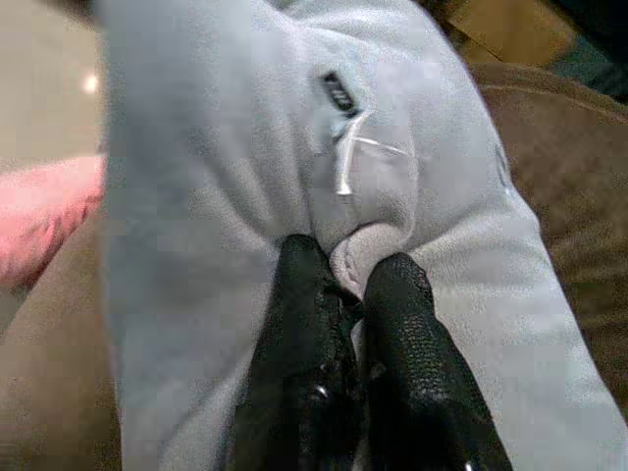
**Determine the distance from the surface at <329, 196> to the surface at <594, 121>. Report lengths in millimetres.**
541 millimetres

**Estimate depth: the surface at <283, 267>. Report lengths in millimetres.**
84 millimetres

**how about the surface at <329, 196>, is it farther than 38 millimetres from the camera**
yep

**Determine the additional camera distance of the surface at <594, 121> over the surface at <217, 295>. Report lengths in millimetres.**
393 millimetres

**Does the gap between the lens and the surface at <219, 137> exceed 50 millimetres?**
yep

